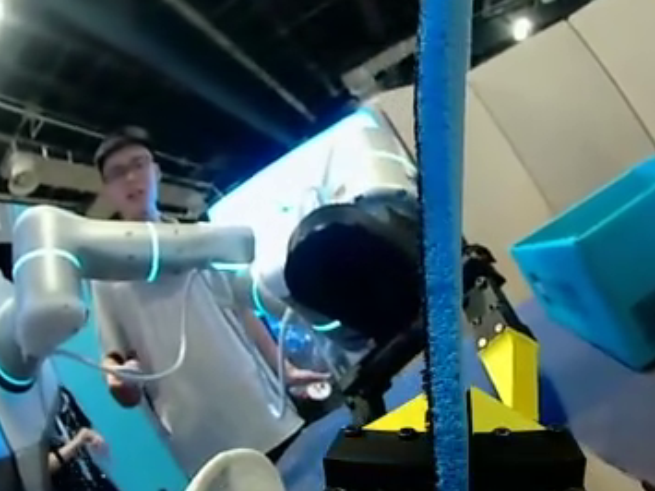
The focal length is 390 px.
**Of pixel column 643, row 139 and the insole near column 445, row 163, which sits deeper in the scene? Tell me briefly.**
Farther: pixel column 643, row 139

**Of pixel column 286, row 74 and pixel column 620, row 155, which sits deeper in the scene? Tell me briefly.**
Farther: pixel column 286, row 74

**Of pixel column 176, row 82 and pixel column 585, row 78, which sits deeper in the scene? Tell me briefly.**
Farther: pixel column 176, row 82

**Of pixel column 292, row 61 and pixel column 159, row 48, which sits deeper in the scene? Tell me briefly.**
Farther: pixel column 292, row 61

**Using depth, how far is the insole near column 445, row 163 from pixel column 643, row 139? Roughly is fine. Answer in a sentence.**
I get 2.5 m.

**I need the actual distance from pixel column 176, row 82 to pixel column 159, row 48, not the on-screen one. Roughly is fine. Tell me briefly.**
About 0.6 m apart.

